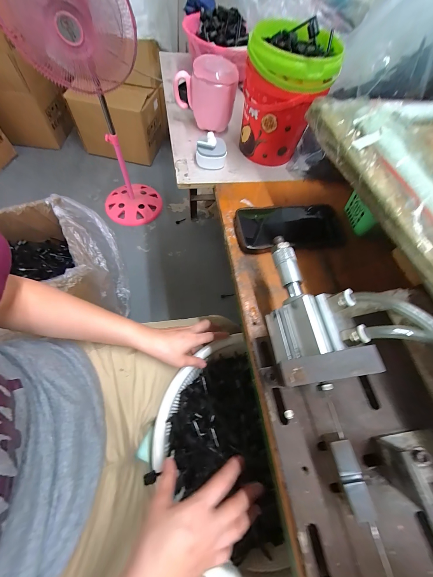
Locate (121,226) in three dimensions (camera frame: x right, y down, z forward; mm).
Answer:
(-507, -331, 1198)

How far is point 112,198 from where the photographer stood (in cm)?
124.4

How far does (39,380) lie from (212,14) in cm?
76.6

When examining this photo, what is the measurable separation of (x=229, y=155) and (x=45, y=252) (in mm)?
687

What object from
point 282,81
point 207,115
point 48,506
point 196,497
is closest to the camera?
point 48,506

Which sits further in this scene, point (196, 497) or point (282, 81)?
point (282, 81)

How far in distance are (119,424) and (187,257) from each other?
2.937ft

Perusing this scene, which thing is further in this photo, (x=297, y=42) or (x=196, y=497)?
(x=297, y=42)

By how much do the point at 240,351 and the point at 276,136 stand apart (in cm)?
40.3

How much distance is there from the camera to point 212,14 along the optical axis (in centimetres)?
49.1

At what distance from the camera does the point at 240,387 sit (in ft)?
1.332

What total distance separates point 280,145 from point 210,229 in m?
0.801

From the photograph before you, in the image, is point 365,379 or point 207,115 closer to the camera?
point 365,379

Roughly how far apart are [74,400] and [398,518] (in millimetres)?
325

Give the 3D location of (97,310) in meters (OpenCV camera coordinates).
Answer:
(-0.181, 0.033, 0.341)

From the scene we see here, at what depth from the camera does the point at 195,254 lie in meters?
1.137

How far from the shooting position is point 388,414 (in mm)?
206

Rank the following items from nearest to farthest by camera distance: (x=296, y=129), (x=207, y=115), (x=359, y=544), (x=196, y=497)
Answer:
(x=359, y=544)
(x=196, y=497)
(x=296, y=129)
(x=207, y=115)

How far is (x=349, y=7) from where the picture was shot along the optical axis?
47.3cm

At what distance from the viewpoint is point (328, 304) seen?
19.9cm

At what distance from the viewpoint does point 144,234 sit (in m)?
1.190

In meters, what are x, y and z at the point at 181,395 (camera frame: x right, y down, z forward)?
(-0.066, 0.203, 0.425)

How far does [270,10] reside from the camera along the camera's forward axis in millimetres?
363
